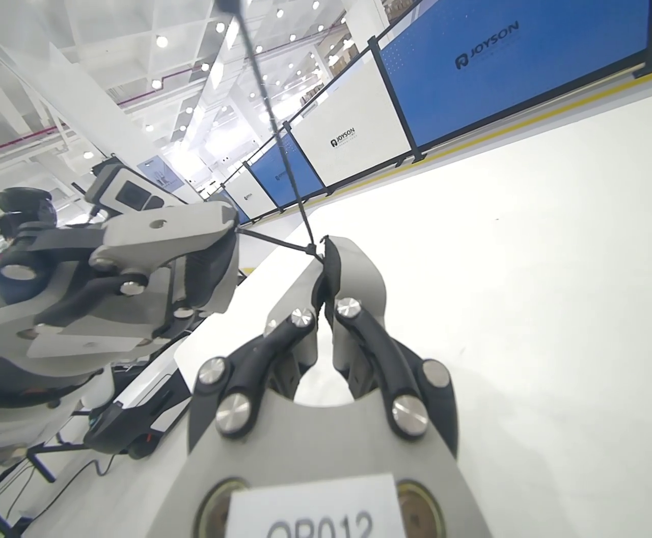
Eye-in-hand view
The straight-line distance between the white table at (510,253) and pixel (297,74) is 334.8 in.
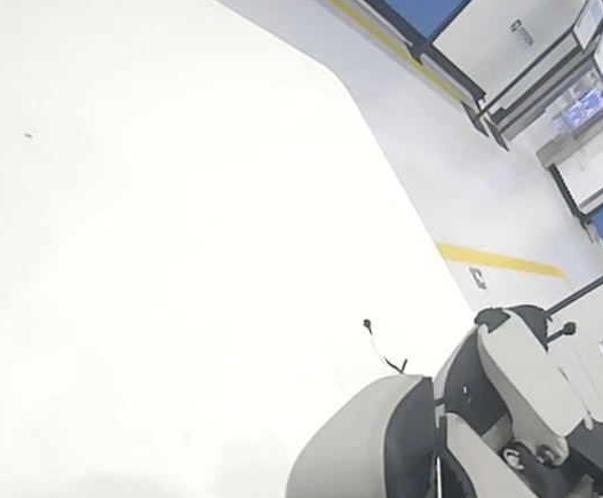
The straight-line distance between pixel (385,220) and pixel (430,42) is 118.0 in.
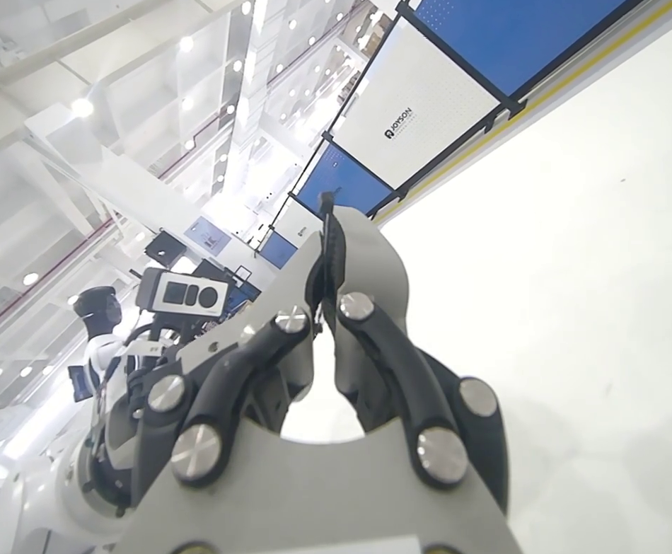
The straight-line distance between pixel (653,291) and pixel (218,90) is 339.9 in.
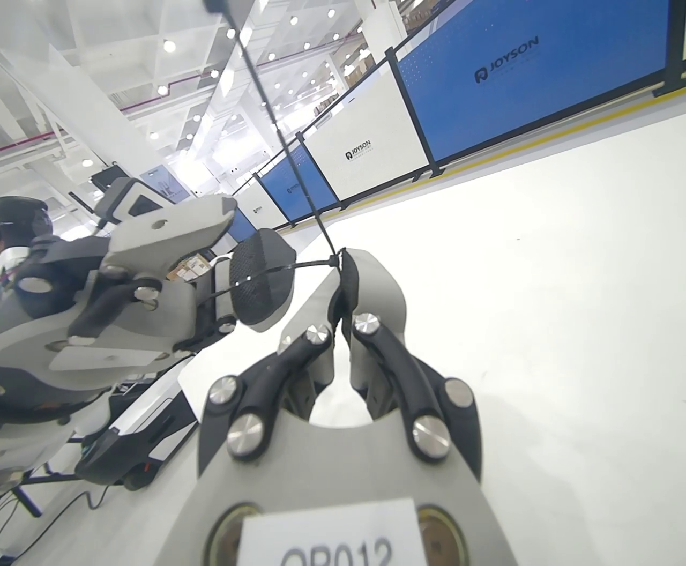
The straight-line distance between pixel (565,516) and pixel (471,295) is 6.9 in.
